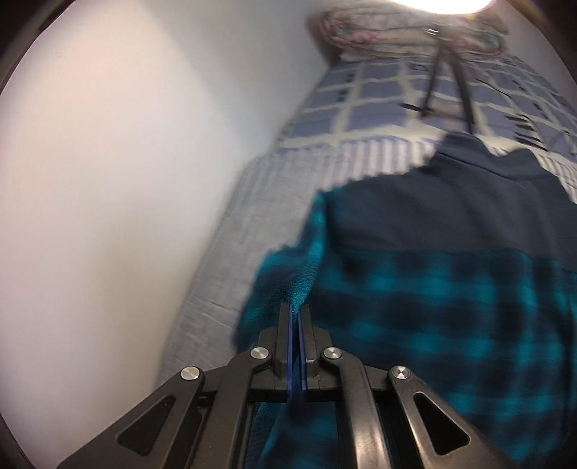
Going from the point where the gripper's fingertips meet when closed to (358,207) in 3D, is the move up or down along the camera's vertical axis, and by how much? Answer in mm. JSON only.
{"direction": "up", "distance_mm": 88}

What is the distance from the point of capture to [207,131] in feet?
1.018

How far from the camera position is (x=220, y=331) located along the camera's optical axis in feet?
0.906

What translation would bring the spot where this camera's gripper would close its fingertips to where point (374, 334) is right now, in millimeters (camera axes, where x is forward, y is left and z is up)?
(53, -76, -41)

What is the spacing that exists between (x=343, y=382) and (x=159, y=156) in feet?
1.066

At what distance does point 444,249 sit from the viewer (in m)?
0.187

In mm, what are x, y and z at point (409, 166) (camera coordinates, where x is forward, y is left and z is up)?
(265, -169, 118)

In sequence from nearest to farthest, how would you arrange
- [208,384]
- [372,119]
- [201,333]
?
[208,384] → [201,333] → [372,119]

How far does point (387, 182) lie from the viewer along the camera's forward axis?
0.257 metres

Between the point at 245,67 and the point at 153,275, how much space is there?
438 mm

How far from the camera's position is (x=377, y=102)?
40.7 centimetres

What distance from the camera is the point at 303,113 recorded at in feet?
1.711

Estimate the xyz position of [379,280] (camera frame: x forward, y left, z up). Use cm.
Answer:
(20.6, -8.9, -3.0)

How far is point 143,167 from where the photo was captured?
232 mm

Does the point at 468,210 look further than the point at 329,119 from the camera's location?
No

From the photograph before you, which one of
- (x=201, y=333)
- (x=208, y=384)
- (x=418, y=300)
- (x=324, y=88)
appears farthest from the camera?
(x=324, y=88)

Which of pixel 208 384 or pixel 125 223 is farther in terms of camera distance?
pixel 125 223

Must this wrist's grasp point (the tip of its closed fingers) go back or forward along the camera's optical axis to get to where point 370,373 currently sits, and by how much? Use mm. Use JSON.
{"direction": "back", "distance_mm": 64}

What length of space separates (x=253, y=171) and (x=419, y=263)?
344 mm

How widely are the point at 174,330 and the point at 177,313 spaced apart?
3.0 centimetres

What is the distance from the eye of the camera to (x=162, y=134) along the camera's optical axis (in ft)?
0.799

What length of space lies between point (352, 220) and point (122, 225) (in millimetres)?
288

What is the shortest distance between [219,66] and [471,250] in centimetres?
47.9

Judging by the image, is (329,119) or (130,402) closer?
(130,402)

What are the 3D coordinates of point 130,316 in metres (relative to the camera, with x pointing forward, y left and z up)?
(0.232, 0.217, -0.090)

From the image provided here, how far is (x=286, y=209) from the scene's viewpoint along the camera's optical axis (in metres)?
0.329

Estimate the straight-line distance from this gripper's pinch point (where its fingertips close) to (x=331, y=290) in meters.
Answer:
0.102
